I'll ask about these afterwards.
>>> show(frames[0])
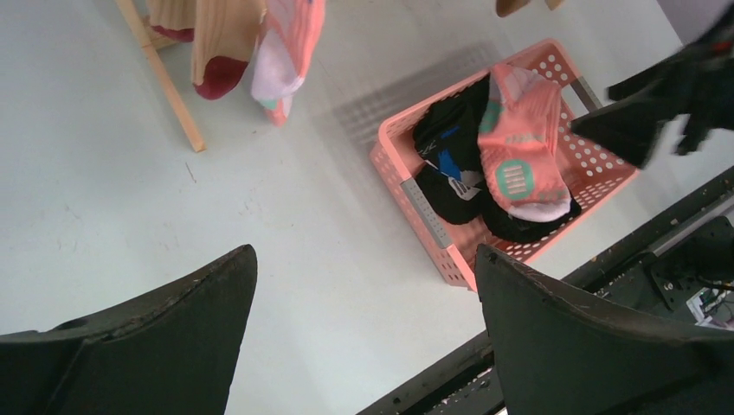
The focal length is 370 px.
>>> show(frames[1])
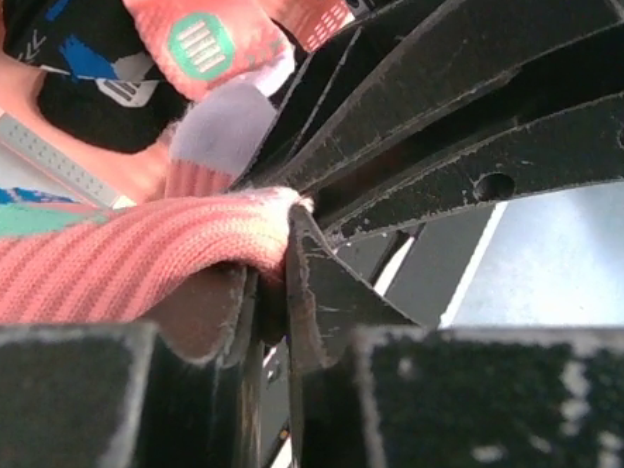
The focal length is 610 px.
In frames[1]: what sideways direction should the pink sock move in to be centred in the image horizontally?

Right.

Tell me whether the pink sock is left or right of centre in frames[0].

Right.

